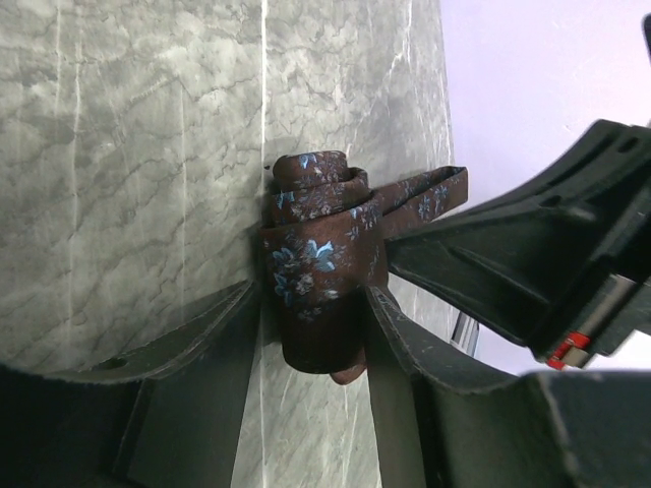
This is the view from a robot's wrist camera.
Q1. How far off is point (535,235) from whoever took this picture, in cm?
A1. around 17.1 centimeters

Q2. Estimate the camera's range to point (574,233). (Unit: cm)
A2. around 16.5 centimeters

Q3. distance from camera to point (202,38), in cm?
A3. around 13.4 centimeters

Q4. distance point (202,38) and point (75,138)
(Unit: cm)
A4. around 6.2 centimeters

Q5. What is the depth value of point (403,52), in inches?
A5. around 13.4 inches

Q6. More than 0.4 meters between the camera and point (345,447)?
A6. no

